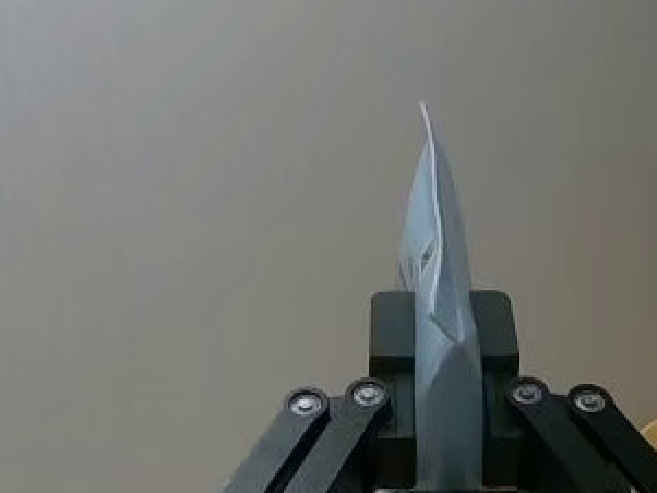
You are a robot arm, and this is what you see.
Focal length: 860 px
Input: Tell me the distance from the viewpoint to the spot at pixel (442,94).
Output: 46.9 cm
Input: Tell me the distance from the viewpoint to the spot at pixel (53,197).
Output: 40.4 cm
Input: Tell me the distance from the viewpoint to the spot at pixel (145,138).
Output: 41.5 cm
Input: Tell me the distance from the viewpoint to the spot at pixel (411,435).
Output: 15.7 cm
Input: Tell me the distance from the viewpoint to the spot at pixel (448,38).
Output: 46.8 cm
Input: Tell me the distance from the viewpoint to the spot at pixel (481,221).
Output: 48.4 cm
